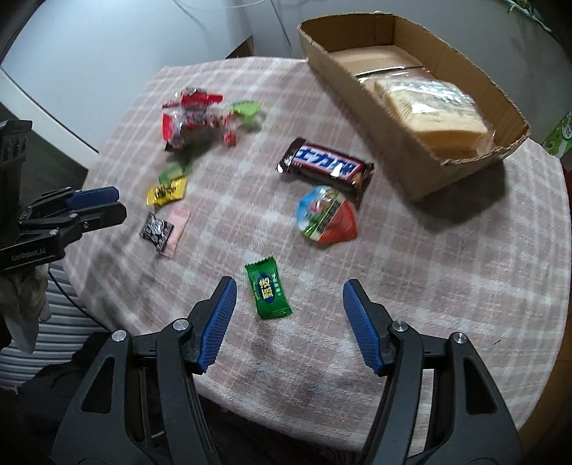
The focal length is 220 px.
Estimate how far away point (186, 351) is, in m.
0.062
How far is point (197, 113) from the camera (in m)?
0.203
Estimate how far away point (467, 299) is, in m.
0.129
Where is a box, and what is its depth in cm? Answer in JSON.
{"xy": [375, 118], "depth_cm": 14.9}
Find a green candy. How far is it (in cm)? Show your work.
Location: (268, 292)
Edge pixels: (258, 261), (276, 318)
Apparent size = √((276 - 258)² + (318 - 261)²) = 60 px
Actual size ≈ 4.6 cm
Distance from the camera = focal length × actual size / apparent size = 220 × 4.6 / 60 = 16.9 cm
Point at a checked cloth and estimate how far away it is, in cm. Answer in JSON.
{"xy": [411, 286], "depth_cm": 14.5}
